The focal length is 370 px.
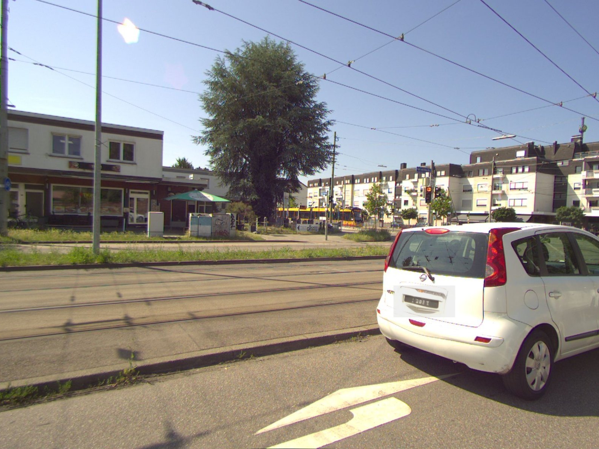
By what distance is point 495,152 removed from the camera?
7084 centimetres

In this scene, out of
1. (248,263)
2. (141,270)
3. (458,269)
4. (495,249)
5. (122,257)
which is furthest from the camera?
(248,263)

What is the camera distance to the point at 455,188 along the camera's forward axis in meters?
74.0

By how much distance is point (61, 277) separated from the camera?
771 centimetres

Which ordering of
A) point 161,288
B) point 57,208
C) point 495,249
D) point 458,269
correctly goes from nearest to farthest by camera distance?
point 495,249
point 458,269
point 161,288
point 57,208

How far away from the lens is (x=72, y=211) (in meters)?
25.5

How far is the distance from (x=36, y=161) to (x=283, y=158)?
20737mm

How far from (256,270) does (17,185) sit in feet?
76.8

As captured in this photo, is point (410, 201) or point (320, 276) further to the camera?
point (410, 201)

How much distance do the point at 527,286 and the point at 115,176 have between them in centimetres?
2618

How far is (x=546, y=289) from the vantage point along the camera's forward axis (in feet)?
11.3

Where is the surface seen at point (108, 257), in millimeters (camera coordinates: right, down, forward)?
(-5035, 831, 9567)

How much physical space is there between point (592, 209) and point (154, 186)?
64771 millimetres

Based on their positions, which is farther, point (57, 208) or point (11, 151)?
point (57, 208)

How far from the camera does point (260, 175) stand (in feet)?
122

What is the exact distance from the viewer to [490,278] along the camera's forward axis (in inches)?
128

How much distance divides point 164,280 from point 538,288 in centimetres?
679

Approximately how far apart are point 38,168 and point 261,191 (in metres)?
19.7

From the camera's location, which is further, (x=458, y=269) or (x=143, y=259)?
(x=143, y=259)

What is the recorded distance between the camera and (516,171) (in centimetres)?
6482

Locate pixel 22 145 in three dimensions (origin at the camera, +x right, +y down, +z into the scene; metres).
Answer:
(-17.07, -4.68, 22.35)

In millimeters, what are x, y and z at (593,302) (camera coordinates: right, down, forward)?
(3073, 780, 3921)

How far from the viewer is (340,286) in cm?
799
